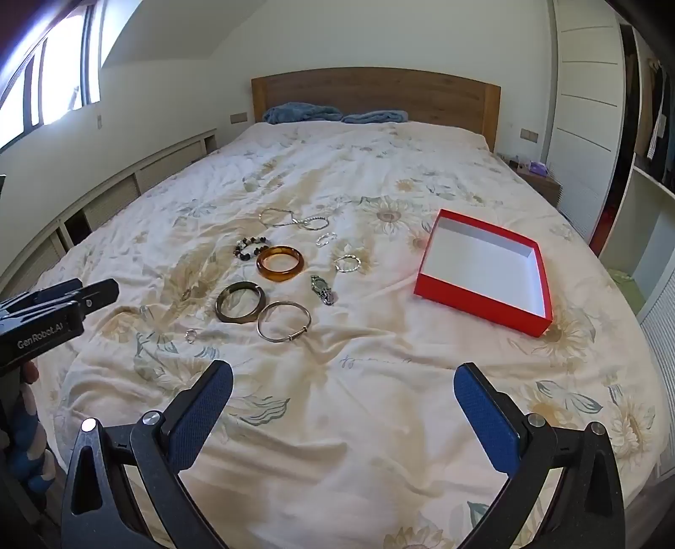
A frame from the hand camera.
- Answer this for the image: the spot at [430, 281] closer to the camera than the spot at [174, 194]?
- yes
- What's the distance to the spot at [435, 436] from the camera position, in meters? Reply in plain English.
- I'd say 0.201 meters.
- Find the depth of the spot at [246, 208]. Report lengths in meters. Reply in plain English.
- Approximately 0.530 meters.
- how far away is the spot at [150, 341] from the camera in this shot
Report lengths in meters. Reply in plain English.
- That's 0.270 meters.
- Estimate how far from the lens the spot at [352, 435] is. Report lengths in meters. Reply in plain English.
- I'd say 0.211 meters.
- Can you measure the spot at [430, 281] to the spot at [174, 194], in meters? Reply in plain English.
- About 0.900 meters.
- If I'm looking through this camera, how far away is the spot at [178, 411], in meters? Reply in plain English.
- Its depth is about 0.064 meters.
